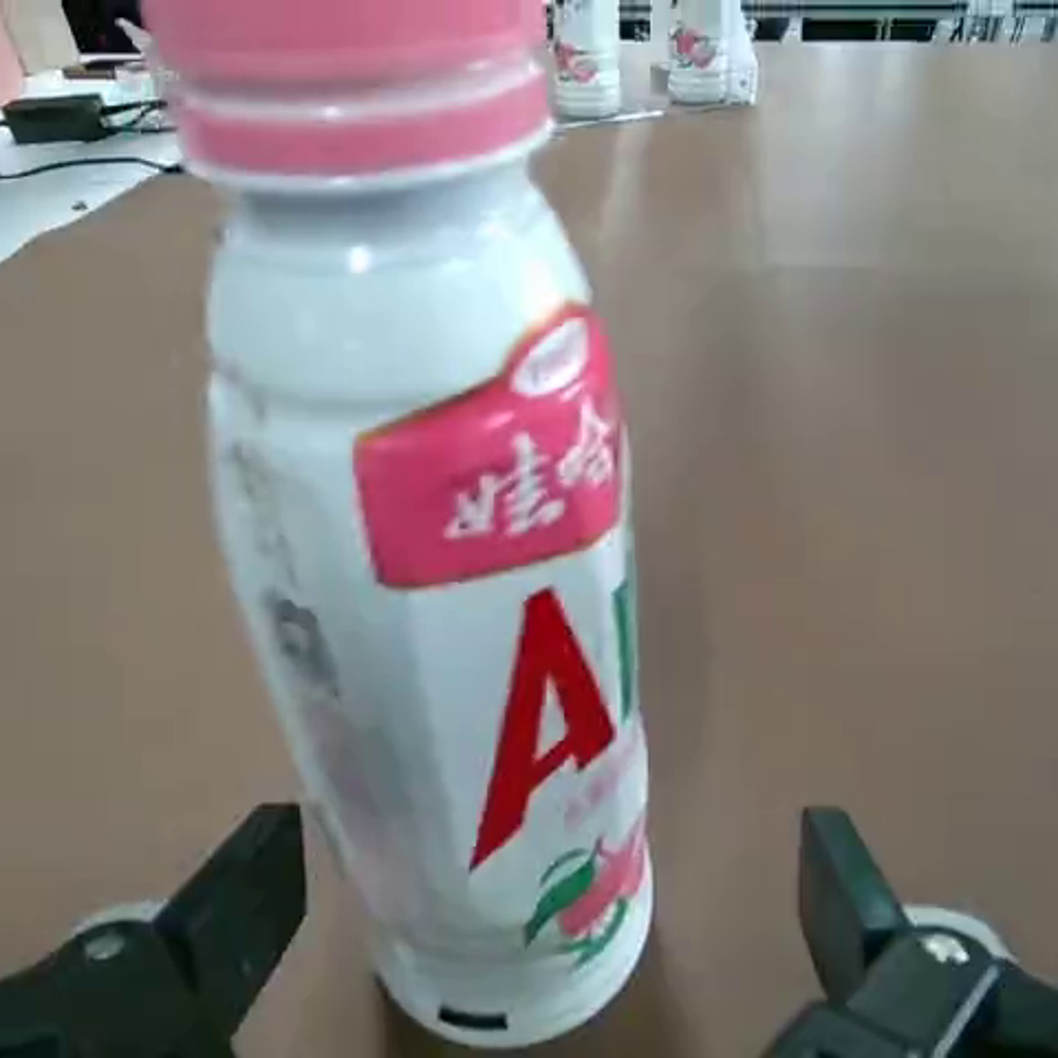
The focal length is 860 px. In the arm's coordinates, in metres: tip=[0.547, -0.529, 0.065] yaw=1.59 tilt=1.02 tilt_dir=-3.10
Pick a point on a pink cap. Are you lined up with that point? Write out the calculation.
Pink cap: at (298, 87)
Spot straight below the gripper: (558, 818)
Error right in the picture ~ -0.014 m
Error up in the picture ~ -0.007 m (measured parallel to the ground, though from here the point appears above the landing spot)
Picture right, in the arm's axes = (cos(yaw), sin(yaw)) = (cos(1.59), sin(1.59)) = (-0.019, 1.000)
Picture up, in the arm's axes = (-sin(yaw), cos(yaw)) = (-1.000, -0.019)
Move = error right * picture right + error up * picture up = -0.014 * (-0.019, 1.000) + (-0.007) * (-1.000, -0.019) = (0.007, -0.014) m
New position = tip + move = (0.547, -0.529) + (0.007, -0.014) = (0.554, -0.543) m
Length of the move = sqrt(0.007**2 + (-0.014)**2) = 0.016 m
Lined up (within 0.02 m)? 0.016 < 0.02, so yes
